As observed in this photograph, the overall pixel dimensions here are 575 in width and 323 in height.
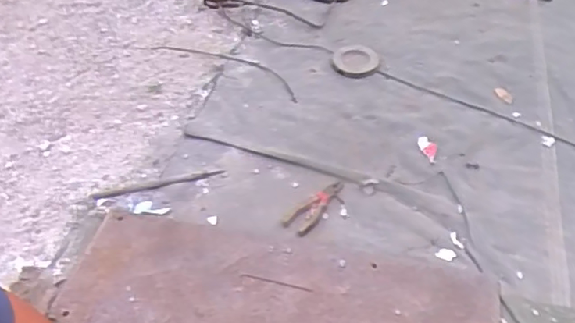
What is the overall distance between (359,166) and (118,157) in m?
0.553

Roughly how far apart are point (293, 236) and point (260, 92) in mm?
491

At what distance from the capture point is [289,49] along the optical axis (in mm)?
1631

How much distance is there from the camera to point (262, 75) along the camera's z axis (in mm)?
1523

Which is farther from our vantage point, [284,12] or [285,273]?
[284,12]

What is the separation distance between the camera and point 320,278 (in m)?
1.008

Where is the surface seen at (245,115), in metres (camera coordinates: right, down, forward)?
(-0.103, -0.115, 1.395)

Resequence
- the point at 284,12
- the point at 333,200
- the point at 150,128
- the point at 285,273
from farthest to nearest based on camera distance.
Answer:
the point at 284,12 > the point at 150,128 > the point at 333,200 > the point at 285,273

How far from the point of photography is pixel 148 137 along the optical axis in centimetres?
137.7

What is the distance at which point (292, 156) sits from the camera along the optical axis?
1269 millimetres

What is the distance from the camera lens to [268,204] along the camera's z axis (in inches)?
46.10

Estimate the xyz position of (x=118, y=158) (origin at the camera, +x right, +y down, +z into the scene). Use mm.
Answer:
(-389, -6, 1301)

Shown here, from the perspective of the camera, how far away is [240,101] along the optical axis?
4.731 ft

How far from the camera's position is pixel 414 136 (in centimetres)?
129.4

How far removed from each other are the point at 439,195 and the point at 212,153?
507 mm

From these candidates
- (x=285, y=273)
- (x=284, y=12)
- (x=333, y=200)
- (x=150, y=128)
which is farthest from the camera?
(x=284, y=12)

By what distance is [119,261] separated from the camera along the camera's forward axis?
1.042 m

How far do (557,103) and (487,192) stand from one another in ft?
1.143

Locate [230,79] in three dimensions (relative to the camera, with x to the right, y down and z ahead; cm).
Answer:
(-15.7, -22.3, 154.6)

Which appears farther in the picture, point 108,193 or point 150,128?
point 150,128

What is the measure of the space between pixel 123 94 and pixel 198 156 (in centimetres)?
34.7

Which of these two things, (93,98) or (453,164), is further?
(93,98)

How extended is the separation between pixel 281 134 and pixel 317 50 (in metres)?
0.380
